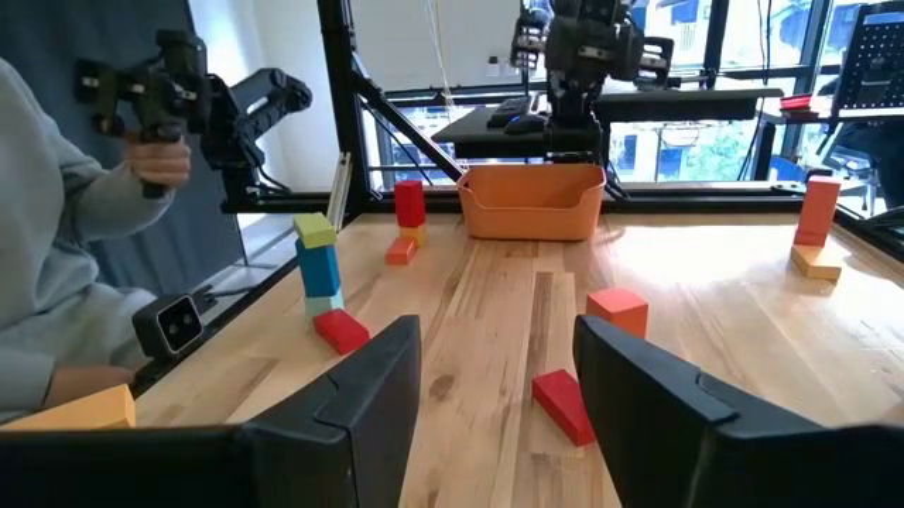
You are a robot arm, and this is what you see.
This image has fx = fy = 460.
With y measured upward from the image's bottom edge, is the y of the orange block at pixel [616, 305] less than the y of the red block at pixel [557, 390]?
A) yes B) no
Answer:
B
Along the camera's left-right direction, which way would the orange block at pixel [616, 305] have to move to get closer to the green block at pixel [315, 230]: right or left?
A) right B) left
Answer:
B
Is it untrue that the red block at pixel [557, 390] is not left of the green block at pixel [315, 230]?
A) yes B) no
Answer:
B
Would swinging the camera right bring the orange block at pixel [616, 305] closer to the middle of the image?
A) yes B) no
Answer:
A
